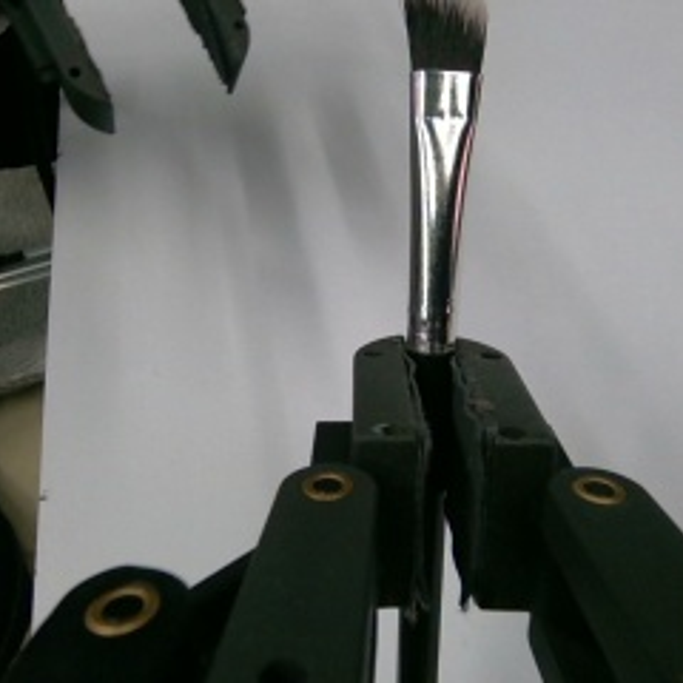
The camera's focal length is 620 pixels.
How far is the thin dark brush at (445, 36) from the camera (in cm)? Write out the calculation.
Physical size ≈ 1.1 cm
Edge pixels: (408, 36), (485, 36)
Size in the image = 485 - 408 = 77 px
Depth = focal length × physical size / size in the image = 620 × 1.1 / 77 = 8.9 cm
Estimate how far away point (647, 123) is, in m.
0.282
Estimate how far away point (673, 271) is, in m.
0.232
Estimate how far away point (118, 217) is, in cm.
30.5
